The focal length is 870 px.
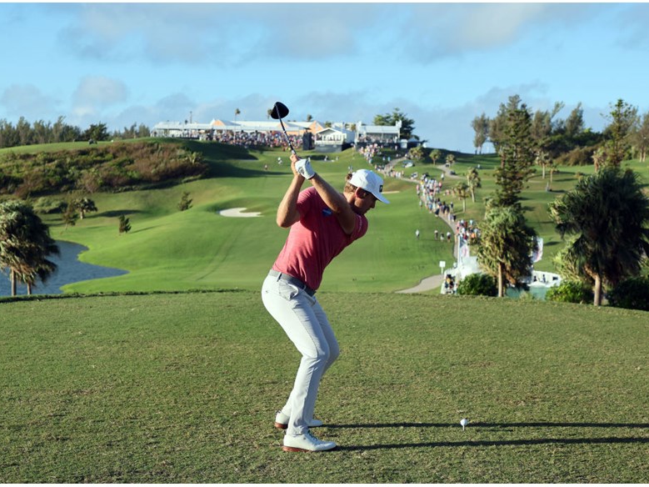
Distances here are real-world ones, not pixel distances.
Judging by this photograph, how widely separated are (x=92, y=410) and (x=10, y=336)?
6.04 meters

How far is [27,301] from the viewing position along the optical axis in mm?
20708

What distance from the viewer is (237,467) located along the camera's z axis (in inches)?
303

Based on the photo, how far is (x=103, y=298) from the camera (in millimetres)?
21603

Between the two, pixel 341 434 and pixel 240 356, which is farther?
pixel 240 356

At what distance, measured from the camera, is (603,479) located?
293 inches

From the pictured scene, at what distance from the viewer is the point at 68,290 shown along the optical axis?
57.8 m

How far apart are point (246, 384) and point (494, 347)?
5082 mm

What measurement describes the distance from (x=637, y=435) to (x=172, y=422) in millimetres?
4896

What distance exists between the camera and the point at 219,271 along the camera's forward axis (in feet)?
213

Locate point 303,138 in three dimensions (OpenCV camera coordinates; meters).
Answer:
(-0.53, -2.71, 22.29)

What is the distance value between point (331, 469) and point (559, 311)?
13.2m

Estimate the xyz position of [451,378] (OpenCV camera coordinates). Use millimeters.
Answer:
(1768, 1866, 12027)

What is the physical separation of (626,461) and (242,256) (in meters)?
64.9

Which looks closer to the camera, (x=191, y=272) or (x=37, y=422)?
(x=37, y=422)

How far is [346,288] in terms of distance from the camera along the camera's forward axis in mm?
52679

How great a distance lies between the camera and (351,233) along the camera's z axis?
9.08 metres

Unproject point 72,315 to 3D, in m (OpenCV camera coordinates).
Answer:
(-5.24, 1.50, 18.07)

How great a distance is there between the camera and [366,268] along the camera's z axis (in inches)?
2553

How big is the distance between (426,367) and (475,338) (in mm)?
3026

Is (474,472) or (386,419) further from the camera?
(386,419)

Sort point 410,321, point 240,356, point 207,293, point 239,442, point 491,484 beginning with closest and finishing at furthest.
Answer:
point 491,484 → point 239,442 → point 240,356 → point 410,321 → point 207,293

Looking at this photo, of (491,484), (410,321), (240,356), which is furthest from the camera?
(410,321)
